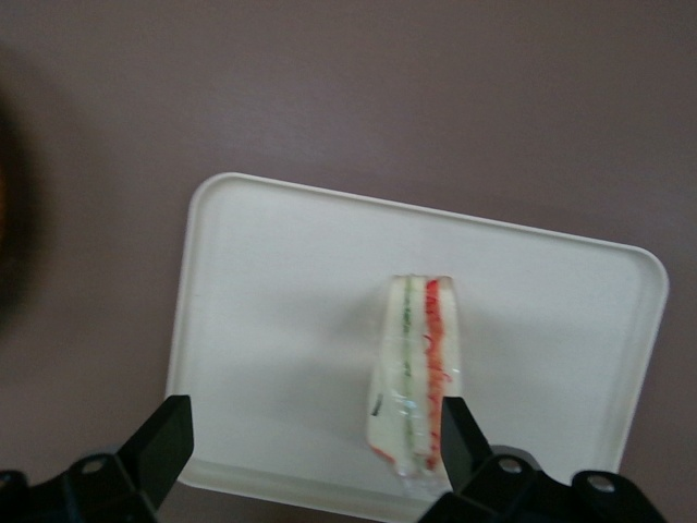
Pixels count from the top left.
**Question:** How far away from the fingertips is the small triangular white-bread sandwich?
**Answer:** Distance from the claw tips to the small triangular white-bread sandwich is estimated at 17.4 cm.

